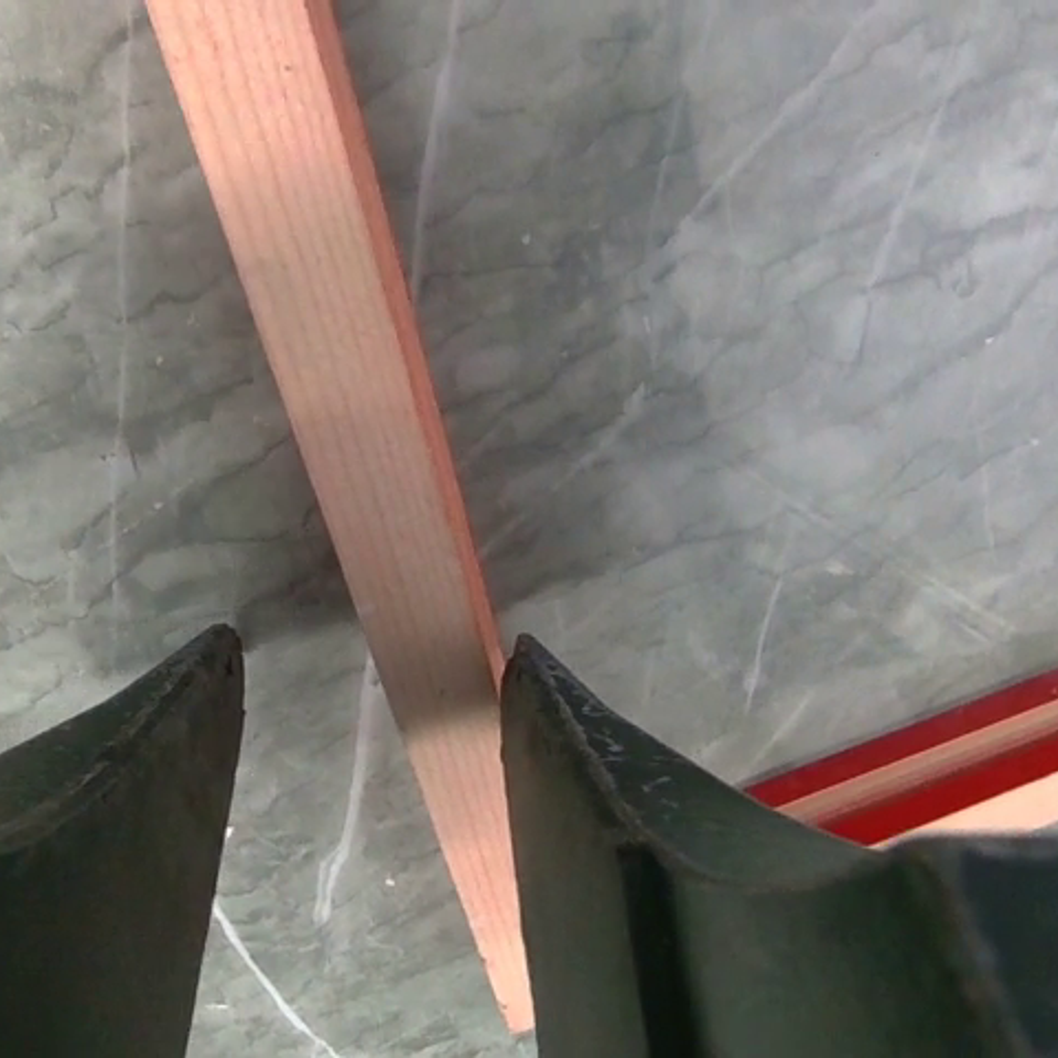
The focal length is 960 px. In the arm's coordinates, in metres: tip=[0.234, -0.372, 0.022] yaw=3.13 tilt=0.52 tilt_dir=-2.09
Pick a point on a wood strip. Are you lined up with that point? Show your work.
Wood strip: pixel (252, 49)
Going straight down, the gripper lands at: (370, 646)
Error right in the image ≈ -0.014 m
Error up in the image ≈ 0.084 m
Image right, in the arm's axes = (cos(yaw), sin(yaw)) = (cos(3.13), sin(3.13)) = (-1.000, 0.012)
Image up, in the arm's axes = (-sin(yaw), cos(yaw)) = (-0.012, -1.000)
Move = error right × image right + error up × image up = -0.014 × (-1.000, 0.012) + 0.084 × (-0.012, -1.000) = (0.013, -0.084) m
Goal = tip + move = (0.234, -0.372) + (0.013, -0.084) = (0.247, -0.456) m
Distance to move = √(0.013² + (-0.084)²) = 0.085 m
Lined up (within 0.02 m)? 0.085 ≥ 0.02, so no
